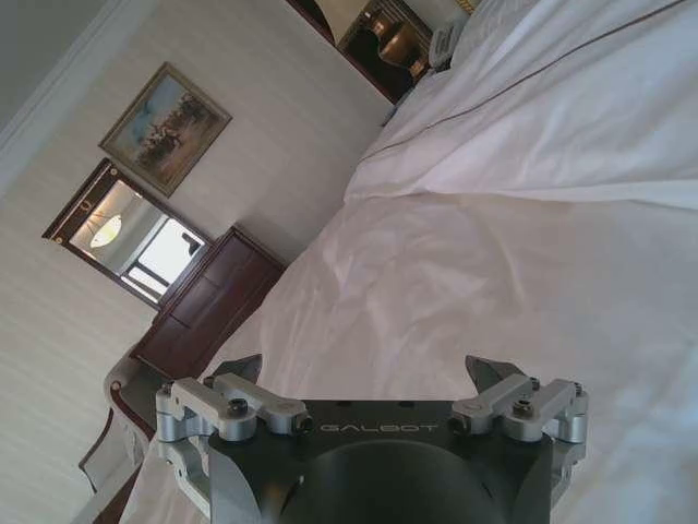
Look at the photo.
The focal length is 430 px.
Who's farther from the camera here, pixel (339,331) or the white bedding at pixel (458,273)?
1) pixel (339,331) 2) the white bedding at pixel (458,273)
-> 1) pixel (339,331)
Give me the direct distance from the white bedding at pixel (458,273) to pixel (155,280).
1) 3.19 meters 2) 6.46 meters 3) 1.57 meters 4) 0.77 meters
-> 1) 3.19 meters
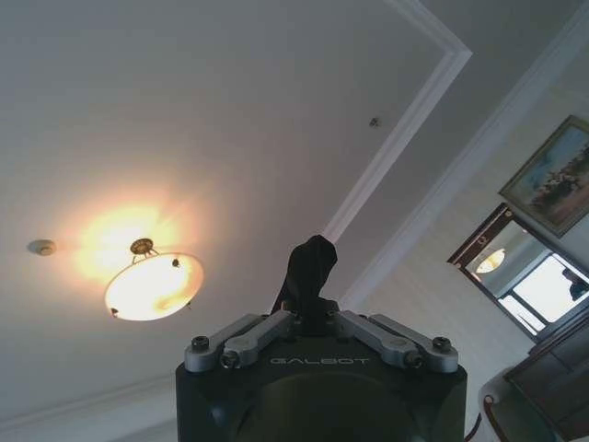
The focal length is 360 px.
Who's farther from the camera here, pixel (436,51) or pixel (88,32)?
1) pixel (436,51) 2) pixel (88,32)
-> 1) pixel (436,51)
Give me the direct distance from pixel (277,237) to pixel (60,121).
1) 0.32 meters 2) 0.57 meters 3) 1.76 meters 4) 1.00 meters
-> 3) 1.76 meters
